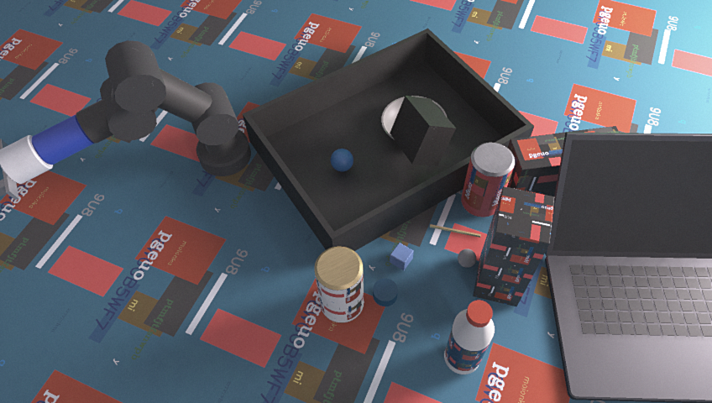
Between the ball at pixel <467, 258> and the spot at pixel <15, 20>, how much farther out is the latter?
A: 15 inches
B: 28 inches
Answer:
A
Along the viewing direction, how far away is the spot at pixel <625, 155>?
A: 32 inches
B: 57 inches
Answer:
A
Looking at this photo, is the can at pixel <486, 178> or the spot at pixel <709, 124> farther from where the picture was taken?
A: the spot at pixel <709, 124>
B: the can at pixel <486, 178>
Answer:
A
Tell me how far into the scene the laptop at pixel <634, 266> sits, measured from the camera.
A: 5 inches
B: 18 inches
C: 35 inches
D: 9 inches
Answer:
C
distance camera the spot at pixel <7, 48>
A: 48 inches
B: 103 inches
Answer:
A
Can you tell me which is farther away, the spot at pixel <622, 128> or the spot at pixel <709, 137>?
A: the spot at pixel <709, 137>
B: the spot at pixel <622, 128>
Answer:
B
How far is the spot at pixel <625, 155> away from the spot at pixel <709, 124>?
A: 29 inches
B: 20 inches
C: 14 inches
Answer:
C
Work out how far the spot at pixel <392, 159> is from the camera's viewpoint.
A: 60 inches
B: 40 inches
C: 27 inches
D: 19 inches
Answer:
B
